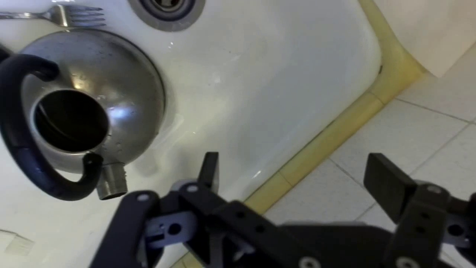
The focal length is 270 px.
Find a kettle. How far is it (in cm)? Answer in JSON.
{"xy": [83, 95], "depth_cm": 31.7}
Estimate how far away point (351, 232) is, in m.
0.092
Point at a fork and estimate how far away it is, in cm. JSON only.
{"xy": [67, 15], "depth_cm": 36.1}
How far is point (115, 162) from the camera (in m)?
0.343
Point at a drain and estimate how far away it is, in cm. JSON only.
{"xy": [169, 15], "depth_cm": 40.5}
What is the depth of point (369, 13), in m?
0.305
